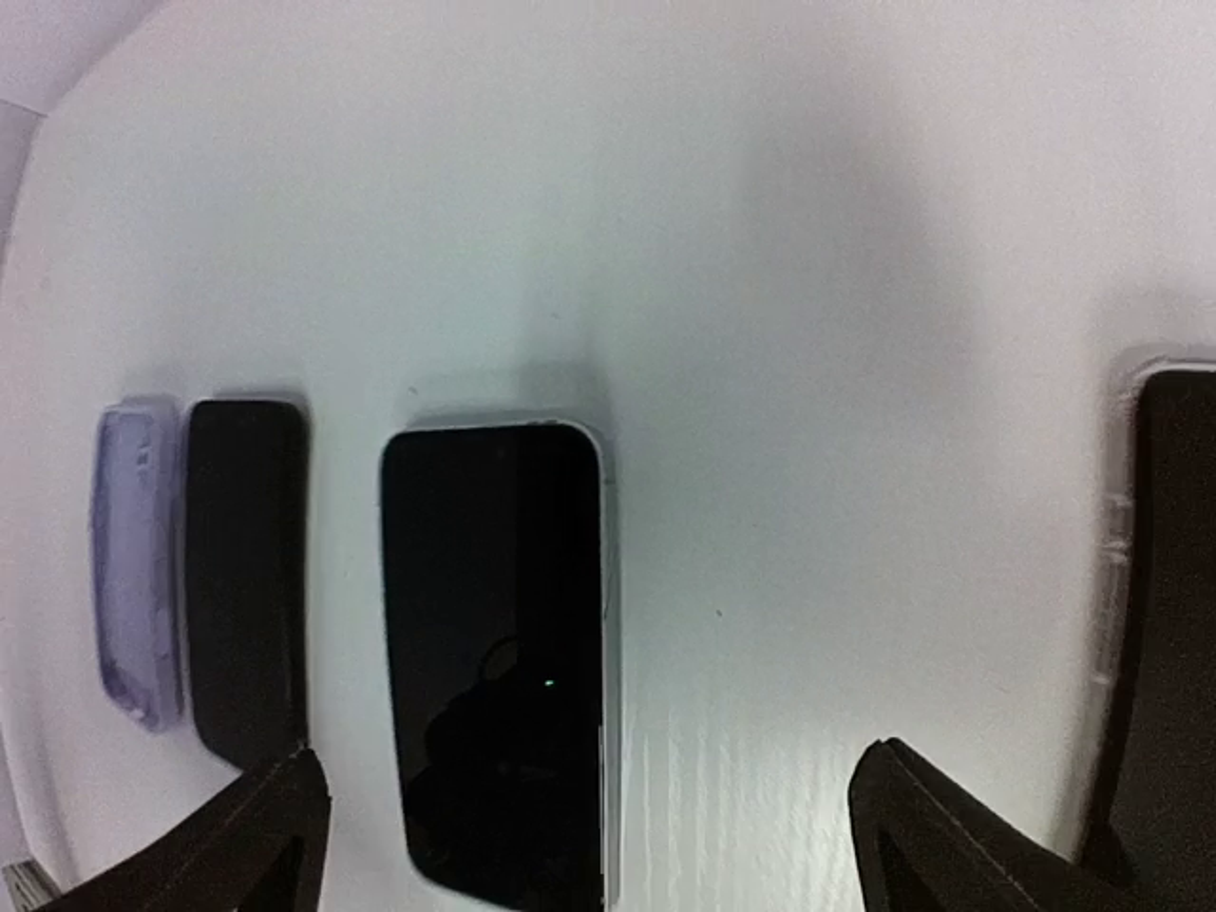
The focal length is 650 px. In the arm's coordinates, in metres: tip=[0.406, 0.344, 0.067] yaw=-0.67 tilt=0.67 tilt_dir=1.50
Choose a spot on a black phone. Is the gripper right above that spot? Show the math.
Black phone: at (498, 656)
Going straight down, the gripper lands at: (699, 685)
Offset right in the picture ≈ -0.053 m
Offset up in the picture ≈ 0.005 m
Picture right, in the arm's axes = (cos(yaw), sin(yaw)) = (cos(-0.67), sin(-0.67)) = (0.784, -0.621)
Picture up, in the arm's axes = (-sin(yaw), cos(yaw)) = (0.621, 0.784)
Move = offset right * picture right + offset up * picture up = -0.053 * (0.784, -0.621) + 0.005 * (0.621, 0.784) = (-0.038, 0.037) m
Target = tip + move = (0.406, 0.344) + (-0.038, 0.037) = (0.368, 0.381) m
Length of the move = sqrt((-0.038)^2 + 0.037^2) = 0.053 m
Lined up (within 0.02 m)? 0.053 >= 0.02, so no
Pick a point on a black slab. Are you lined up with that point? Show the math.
Black slab: at (244, 570)
Going straight down, the gripper lands at: (699, 685)
Offset right in the picture ≈ -0.166 m
Offset up in the picture ≈ 0.021 m
Picture right, in the arm's axes = (cos(yaw), sin(yaw)) = (cos(-0.67), sin(-0.67)) = (0.784, -0.621)
Picture up, in the arm's axes = (-sin(yaw), cos(yaw)) = (0.621, 0.784)
Move = offset right * picture right + offset up * picture up = -0.166 * (0.784, -0.621) + 0.021 * (0.621, 0.784) = (-0.117, 0.120) m
Target = tip + move = (0.406, 0.344) + (-0.117, 0.120) = (0.289, 0.464) m
Length of the move = sqrt((-0.117)^2 + 0.120^2) = 0.168 m
Lined up (within 0.02 m)? 0.168 >= 0.02, so no
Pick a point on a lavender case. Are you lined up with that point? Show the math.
Lavender case: at (137, 559)
Going straight down, the gripper lands at: (699, 685)
Offset right in the picture ≈ -0.258 m
Offset up in the picture ≈ 0.020 m
Picture right, in the arm's axes = (cos(yaw), sin(yaw)) = (cos(-0.67), sin(-0.67)) = (0.784, -0.621)
Picture up, in the arm's axes = (-sin(yaw), cos(yaw)) = (0.621, 0.784)
Move = offset right * picture right + offset up * picture up = -0.258 * (0.784, -0.621) + 0.020 * (0.621, 0.784) = (-0.190, 0.176) m
Target = tip + move = (0.406, 0.344) + (-0.190, 0.176) = (0.216, 0.520) m
Length of the move = sqrt((-0.190)^2 + 0.176^2) = 0.259 m
Lined up (within 0.02 m)? 0.259 >= 0.02, so no
